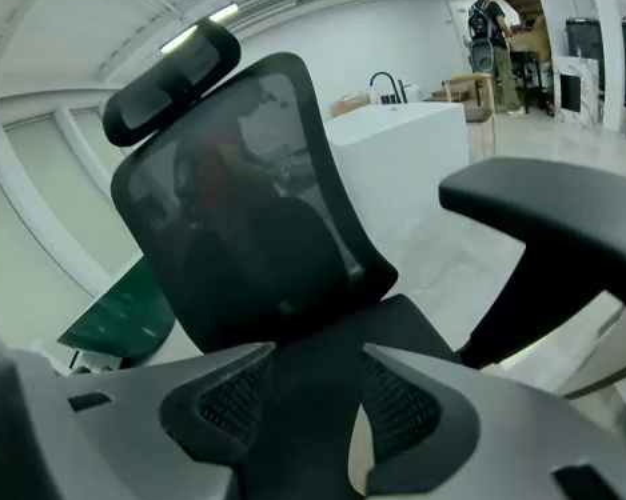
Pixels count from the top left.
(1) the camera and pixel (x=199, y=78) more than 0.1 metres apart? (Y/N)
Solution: Y.
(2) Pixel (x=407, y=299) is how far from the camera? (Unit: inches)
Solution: About 14.6 inches.
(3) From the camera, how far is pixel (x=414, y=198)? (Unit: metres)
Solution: About 1.096 metres.
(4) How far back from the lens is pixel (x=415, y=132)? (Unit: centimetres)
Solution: About 88.1 centimetres.
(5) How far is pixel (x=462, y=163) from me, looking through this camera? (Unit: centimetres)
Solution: About 99.2 centimetres.
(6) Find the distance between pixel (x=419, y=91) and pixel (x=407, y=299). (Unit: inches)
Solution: About 187.2 inches.
